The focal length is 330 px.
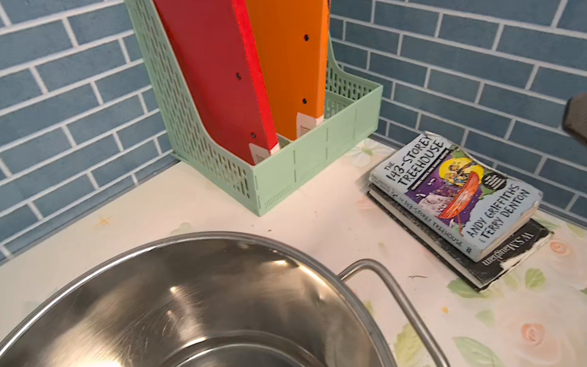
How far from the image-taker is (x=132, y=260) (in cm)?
26.6

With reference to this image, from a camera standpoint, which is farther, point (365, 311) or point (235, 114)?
point (235, 114)

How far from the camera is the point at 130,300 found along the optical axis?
0.28m

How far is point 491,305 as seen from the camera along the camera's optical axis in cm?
40.2

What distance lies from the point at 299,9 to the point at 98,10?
0.28 m

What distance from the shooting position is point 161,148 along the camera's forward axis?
63.8cm

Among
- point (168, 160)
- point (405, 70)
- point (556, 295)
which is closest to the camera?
point (556, 295)

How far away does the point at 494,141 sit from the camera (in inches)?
22.62

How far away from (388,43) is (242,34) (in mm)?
346

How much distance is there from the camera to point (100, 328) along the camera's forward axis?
26.8 cm

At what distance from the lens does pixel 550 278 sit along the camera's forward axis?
42.6 centimetres

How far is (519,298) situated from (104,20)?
662mm

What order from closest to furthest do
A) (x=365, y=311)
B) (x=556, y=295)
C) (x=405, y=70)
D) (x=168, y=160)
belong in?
(x=365, y=311) → (x=556, y=295) → (x=405, y=70) → (x=168, y=160)

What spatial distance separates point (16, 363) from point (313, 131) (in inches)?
16.99

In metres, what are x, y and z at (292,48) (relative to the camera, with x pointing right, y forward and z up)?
(-0.002, 0.511, 0.185)

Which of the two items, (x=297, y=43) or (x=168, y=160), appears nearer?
(x=297, y=43)

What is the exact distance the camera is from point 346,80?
0.67m

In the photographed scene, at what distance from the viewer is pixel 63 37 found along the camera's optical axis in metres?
0.47

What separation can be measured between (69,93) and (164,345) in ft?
1.26

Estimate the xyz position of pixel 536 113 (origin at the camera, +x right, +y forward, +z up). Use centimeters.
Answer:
(37.1, 51.3, 9.8)

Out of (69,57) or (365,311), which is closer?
(365,311)

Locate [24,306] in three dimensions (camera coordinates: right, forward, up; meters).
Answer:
(-0.350, 0.430, -0.150)

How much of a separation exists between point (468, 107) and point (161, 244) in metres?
0.54
